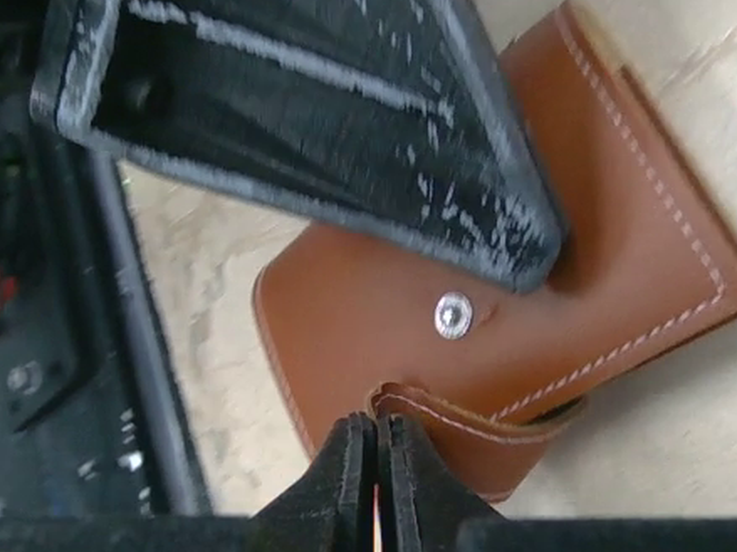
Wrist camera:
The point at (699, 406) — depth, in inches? approximately 5.6 in
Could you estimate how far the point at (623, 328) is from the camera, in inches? approximately 5.2 in
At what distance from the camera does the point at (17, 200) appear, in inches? approximately 12.7 in
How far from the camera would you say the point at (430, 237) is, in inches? approximately 4.9 in
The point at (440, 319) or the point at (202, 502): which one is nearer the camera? the point at (440, 319)
